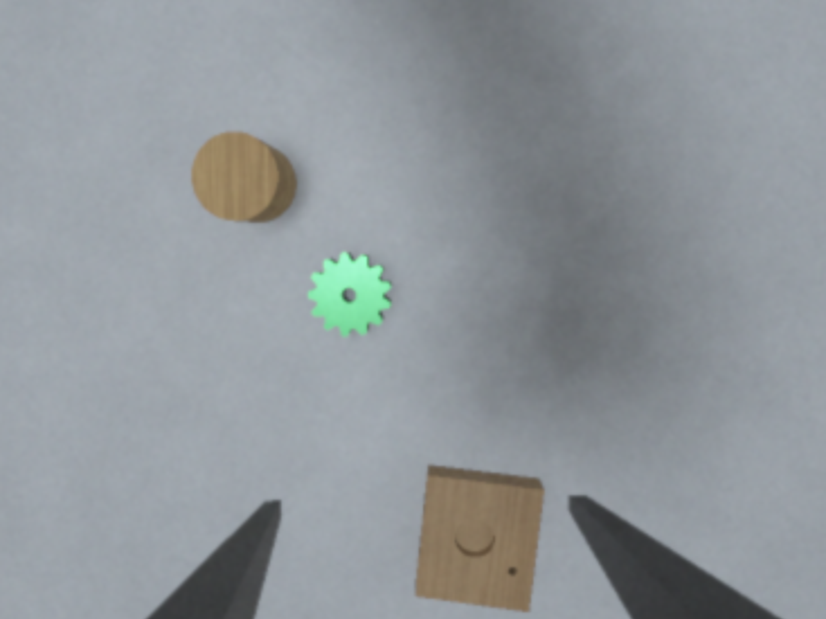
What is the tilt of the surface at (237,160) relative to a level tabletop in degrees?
0 deg
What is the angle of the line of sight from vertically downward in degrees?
7 deg
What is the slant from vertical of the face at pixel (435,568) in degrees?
90 deg
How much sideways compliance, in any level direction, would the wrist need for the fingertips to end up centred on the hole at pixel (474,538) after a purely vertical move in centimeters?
14.0 cm
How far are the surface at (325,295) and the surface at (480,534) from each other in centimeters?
18.8 cm
